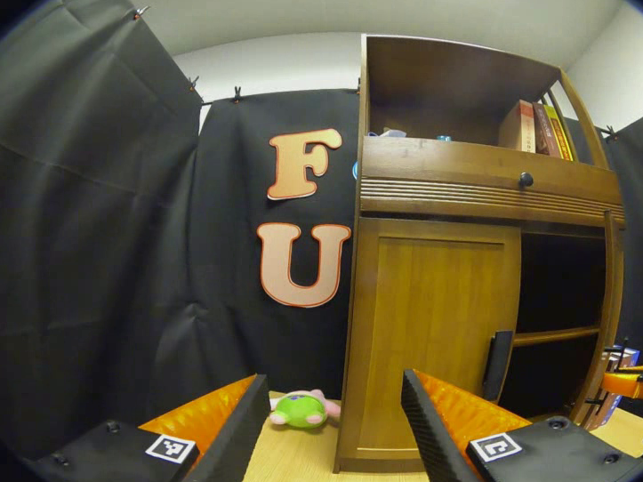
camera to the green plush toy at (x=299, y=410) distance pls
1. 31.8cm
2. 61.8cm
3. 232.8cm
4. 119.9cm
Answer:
2
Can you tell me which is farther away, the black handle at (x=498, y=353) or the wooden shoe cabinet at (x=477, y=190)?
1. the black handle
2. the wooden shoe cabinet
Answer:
2
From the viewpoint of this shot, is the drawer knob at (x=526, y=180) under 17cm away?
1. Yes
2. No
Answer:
2
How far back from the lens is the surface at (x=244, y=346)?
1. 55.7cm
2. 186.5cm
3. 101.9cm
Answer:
3
